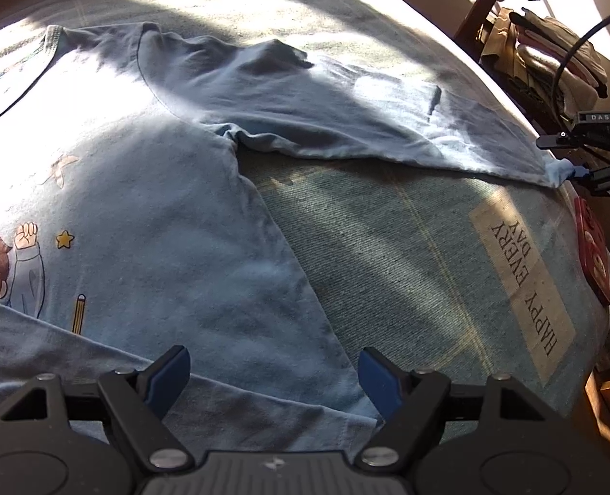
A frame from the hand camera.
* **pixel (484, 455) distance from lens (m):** 0.054
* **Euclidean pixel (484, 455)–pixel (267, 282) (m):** 0.148
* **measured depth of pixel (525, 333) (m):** 0.244
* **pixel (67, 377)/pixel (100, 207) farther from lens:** pixel (100, 207)
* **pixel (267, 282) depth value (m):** 0.190
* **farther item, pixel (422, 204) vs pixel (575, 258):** pixel (575, 258)
